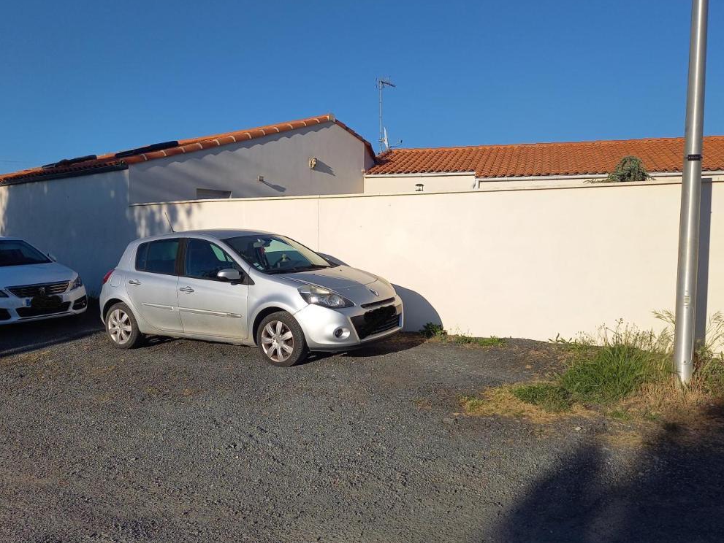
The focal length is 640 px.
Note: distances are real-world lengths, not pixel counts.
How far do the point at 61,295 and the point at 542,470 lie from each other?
8214 millimetres

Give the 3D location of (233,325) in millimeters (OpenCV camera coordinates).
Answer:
(-1483, 620, 7448)

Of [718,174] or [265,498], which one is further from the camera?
[718,174]

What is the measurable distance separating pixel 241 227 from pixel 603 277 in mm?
5820

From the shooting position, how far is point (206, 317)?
302 inches

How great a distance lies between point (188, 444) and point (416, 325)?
15.4 feet

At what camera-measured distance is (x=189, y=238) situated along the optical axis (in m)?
8.08

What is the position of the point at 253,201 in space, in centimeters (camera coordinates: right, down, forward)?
(-176, -115, 1053)

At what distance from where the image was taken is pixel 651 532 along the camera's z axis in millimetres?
3425

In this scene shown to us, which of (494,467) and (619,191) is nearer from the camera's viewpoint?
(494,467)

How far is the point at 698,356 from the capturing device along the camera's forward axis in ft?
20.9

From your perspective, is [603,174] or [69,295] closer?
[69,295]

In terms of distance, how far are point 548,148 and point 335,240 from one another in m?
13.3

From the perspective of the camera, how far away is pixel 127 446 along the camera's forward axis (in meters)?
4.97

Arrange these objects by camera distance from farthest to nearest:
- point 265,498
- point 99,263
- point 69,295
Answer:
point 99,263 → point 69,295 → point 265,498

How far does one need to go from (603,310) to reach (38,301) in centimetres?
799

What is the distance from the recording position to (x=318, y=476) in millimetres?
4326

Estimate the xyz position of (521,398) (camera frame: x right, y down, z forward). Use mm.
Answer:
(1431, 1146, 5777)

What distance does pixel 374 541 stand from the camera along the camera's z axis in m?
3.46

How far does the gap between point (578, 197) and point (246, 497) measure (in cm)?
561

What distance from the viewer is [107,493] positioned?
4.14 m

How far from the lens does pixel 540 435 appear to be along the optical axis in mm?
4937

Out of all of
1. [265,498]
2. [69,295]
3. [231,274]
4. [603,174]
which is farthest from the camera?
[603,174]
